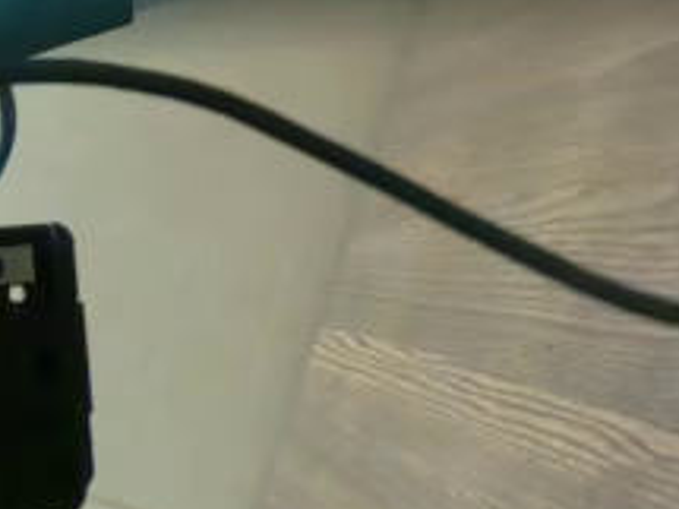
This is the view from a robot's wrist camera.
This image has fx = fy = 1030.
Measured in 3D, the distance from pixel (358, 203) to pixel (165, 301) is twenty-one centimetres.
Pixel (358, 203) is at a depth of one hundred one centimetres.
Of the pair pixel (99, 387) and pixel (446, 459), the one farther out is pixel (99, 387).
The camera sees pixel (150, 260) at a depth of ninety-seven centimetres.
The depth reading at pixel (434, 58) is ninety-five centimetres.
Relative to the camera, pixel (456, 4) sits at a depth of ninety-five centimetres.
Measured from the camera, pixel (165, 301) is ninety-seven centimetres away.
